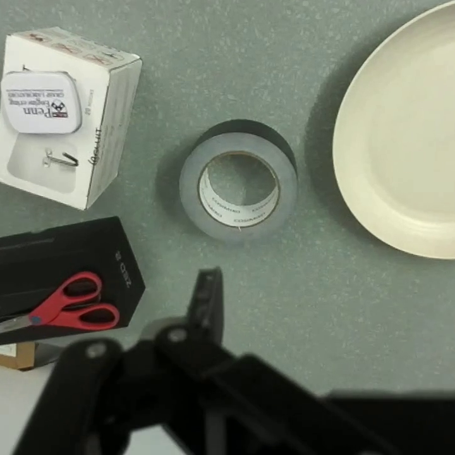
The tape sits 0.48 meters from the camera.
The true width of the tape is 0.11 meters.
